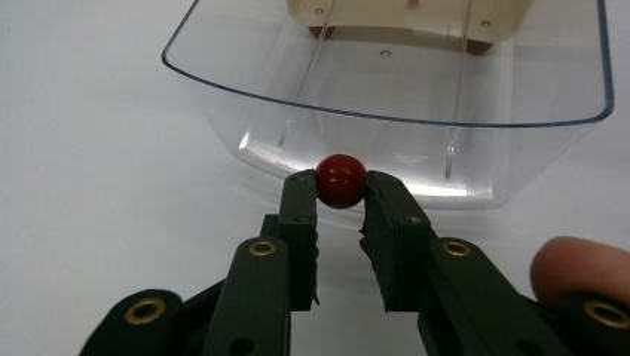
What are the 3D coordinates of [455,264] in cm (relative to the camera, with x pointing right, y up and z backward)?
(2.8, -1.8, -6.5)

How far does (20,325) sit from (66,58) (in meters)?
0.191

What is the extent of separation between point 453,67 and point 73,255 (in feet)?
0.730

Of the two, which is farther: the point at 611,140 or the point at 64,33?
the point at 64,33

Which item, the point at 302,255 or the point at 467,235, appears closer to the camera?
the point at 302,255

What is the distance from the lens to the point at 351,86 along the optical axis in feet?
0.617

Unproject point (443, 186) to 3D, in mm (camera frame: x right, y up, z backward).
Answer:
(59, -4, -149)

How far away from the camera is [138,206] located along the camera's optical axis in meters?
0.161

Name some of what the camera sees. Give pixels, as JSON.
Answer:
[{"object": "clear plastic drawer", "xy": [387, 89]}]

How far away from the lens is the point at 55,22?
26.6 cm

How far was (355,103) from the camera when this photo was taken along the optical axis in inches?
7.14

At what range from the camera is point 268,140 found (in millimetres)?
175

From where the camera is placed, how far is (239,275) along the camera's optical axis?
0.061 metres

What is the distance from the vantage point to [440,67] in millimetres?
188

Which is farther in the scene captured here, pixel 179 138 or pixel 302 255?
pixel 179 138

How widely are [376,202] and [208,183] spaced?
0.338ft

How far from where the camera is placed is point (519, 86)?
173mm

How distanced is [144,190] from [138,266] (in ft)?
0.133
